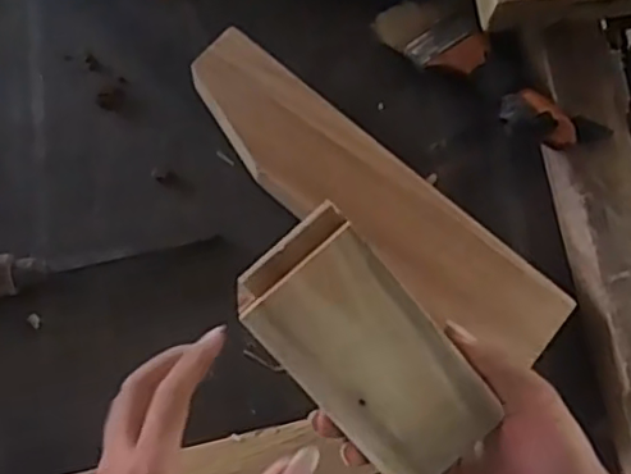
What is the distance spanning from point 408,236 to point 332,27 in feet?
0.654

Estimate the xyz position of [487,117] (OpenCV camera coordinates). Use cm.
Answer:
(13.3, -9.3, 61.7)

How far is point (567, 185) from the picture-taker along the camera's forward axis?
591mm

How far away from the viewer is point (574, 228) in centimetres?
59.2

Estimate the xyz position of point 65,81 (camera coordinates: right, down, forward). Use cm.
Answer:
(-20.4, -12.7, 63.5)

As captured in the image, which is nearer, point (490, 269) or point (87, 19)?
point (490, 269)

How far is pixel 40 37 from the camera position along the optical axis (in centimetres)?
64.5

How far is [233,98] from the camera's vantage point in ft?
1.915

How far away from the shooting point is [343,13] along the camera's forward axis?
65.4 centimetres

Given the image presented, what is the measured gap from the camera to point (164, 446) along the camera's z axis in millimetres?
370

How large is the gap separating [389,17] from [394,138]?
0.104 meters

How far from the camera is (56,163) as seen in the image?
616mm

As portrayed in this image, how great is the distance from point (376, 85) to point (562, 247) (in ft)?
0.641

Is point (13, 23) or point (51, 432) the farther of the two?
point (13, 23)

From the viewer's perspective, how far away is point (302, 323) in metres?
0.371

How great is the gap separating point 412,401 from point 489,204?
0.910ft

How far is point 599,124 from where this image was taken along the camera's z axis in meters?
0.580

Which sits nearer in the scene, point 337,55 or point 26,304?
point 26,304

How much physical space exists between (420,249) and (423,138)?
0.113 m

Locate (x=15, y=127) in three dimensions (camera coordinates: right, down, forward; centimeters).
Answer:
(-24.1, -8.8, 62.2)

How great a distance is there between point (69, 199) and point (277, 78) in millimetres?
187
